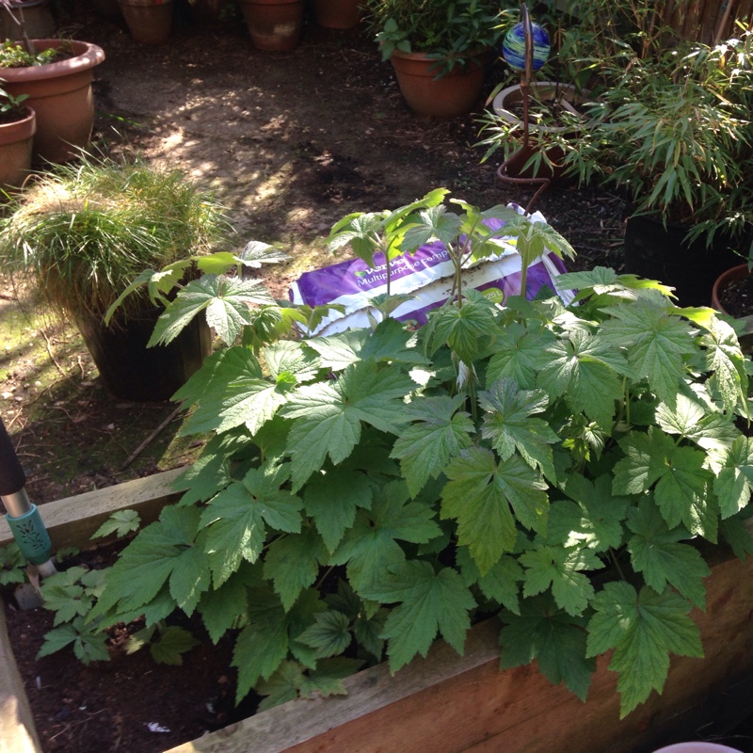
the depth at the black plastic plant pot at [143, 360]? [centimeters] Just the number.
258
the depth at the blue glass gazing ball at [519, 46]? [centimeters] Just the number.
312
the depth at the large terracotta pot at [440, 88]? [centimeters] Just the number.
396
